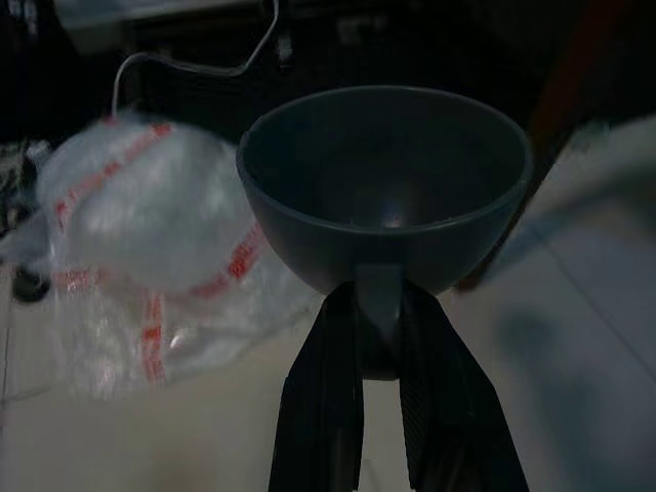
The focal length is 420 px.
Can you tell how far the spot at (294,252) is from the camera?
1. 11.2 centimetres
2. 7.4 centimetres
1
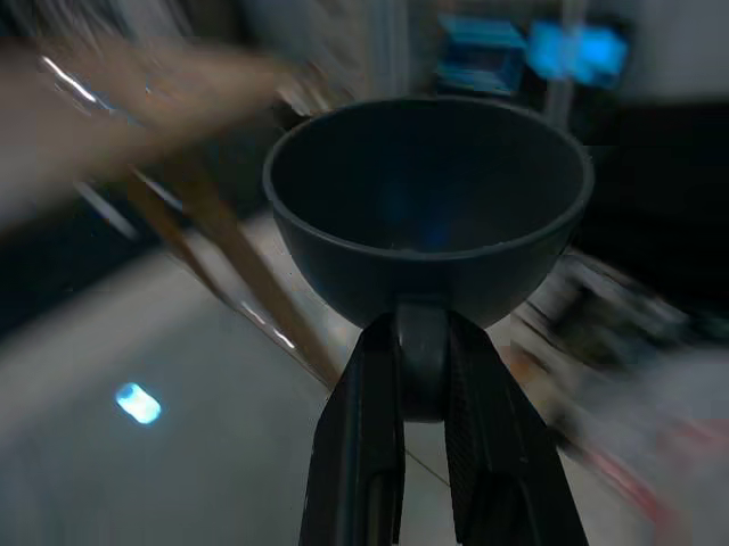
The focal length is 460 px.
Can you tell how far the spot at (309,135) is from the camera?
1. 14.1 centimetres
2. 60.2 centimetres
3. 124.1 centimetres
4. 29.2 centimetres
1
